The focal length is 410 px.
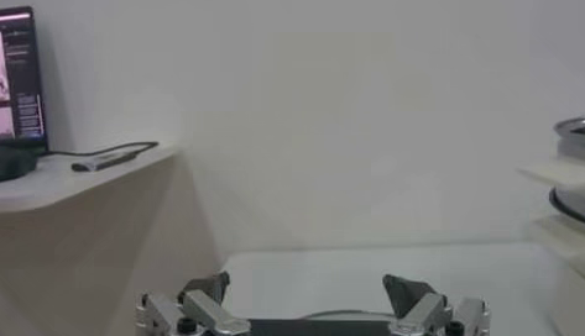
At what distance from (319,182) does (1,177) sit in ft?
1.480

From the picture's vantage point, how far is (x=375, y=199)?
2.254 feet

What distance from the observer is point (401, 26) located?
2.084 ft

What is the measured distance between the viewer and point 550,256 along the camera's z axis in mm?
591

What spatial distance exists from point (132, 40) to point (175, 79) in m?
0.099

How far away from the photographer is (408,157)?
66.7 cm

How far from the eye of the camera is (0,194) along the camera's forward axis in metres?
0.432

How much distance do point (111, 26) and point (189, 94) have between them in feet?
0.583

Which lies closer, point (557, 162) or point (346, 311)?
point (557, 162)

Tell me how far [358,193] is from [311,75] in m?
0.210

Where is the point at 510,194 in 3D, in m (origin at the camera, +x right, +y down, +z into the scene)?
(0.352, 0.043, 0.653)

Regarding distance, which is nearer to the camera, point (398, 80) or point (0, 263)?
point (398, 80)

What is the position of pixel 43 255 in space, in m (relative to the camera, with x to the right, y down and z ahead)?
(-0.499, 0.175, 0.806)

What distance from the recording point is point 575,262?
13.41 inches

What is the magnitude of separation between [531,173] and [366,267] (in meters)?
0.312

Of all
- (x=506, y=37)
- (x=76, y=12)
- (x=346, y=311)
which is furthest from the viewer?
(x=76, y=12)

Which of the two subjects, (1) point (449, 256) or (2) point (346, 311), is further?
(1) point (449, 256)

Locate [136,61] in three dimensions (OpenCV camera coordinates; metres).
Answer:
(-0.270, -0.184, 0.709)

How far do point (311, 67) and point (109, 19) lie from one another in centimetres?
35.8

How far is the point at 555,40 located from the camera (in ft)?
1.996

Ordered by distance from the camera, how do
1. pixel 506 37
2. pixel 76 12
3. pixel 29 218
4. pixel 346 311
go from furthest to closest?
pixel 29 218
pixel 76 12
pixel 506 37
pixel 346 311

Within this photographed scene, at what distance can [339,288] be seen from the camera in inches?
22.41

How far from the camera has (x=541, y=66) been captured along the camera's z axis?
617 mm
